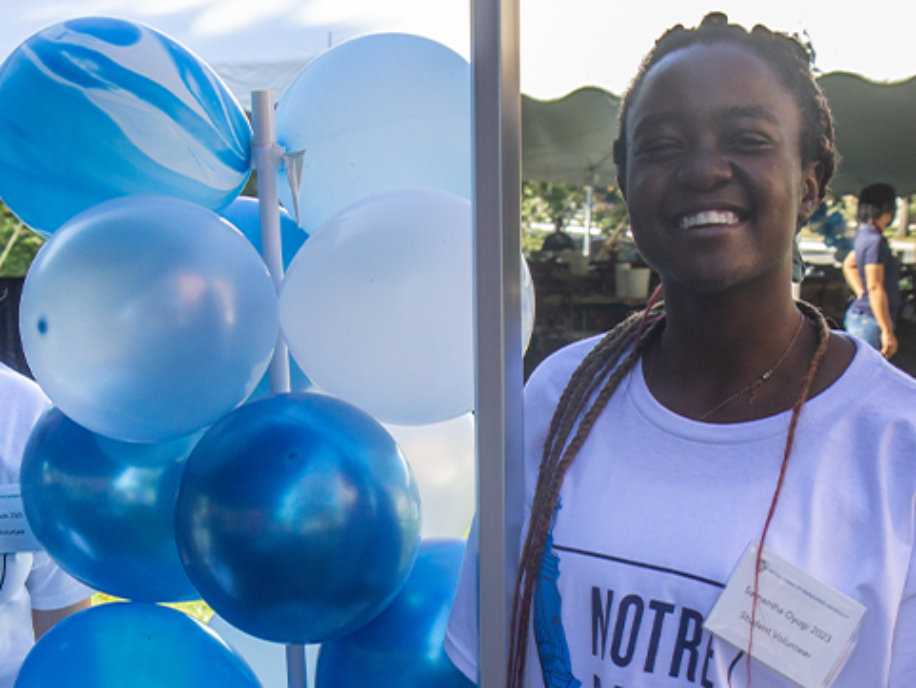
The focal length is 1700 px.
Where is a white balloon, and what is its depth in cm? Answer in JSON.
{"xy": [387, 307], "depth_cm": 159.1}
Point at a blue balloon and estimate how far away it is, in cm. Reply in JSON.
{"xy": [109, 122], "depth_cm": 167.7}
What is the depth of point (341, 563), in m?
1.55
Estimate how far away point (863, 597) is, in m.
1.25
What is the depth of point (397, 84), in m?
1.75
